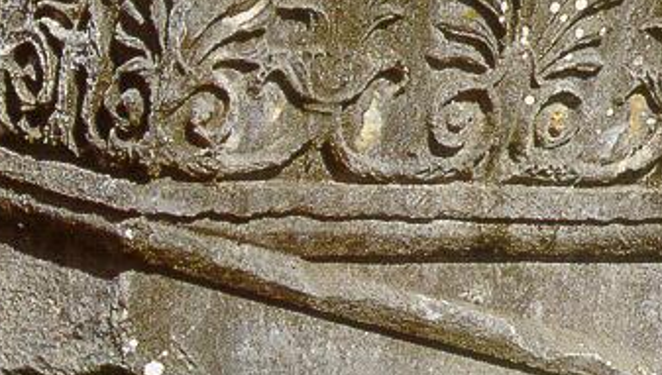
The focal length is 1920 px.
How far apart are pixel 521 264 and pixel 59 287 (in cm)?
90

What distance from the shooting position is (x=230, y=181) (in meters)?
3.38

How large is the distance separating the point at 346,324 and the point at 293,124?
0.39 meters

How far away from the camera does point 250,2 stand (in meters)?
3.28

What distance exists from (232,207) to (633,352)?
3.16ft

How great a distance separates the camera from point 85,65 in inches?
131

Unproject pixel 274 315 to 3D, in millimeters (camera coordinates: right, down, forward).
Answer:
(-102, 229, 3465)

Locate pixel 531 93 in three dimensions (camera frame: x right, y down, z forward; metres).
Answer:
(0.38, -0.18, 3.63)

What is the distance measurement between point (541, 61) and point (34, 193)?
0.97 meters

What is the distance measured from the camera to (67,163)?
339 cm

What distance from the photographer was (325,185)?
3.47m

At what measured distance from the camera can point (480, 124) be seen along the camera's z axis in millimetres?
3602

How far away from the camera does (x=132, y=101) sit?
10.7ft

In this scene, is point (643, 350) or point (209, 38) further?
point (643, 350)

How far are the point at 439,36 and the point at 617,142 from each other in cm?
47

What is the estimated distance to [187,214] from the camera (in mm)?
3329

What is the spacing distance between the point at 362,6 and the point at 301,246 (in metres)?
0.45

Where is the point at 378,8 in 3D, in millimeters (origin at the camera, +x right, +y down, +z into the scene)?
(84, -318, 3410)

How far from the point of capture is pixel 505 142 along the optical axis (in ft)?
11.9
